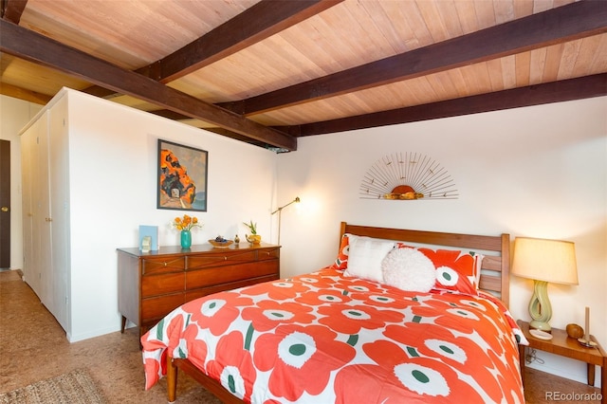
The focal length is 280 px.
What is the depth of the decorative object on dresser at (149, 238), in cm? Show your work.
Edges: (148, 225), (148, 251)
True span ≈ 26.8 cm
Span in the image = 251 - 225 = 26 px
Distance from the camera = focal length × true span / span in the image = 280 × 26.8 / 26 = 288.6 cm
